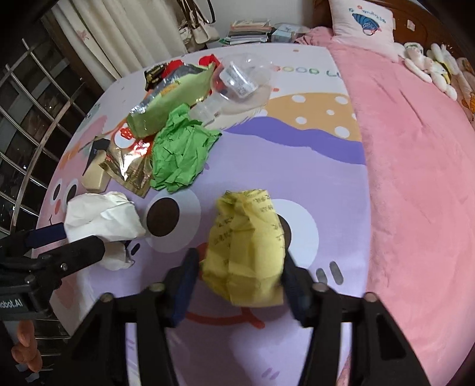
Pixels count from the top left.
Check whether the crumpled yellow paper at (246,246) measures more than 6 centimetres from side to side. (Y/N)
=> N
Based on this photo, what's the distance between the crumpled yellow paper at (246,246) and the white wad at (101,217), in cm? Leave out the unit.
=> 11
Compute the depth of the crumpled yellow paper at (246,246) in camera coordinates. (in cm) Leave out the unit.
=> 10
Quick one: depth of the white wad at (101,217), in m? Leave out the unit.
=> 0.11
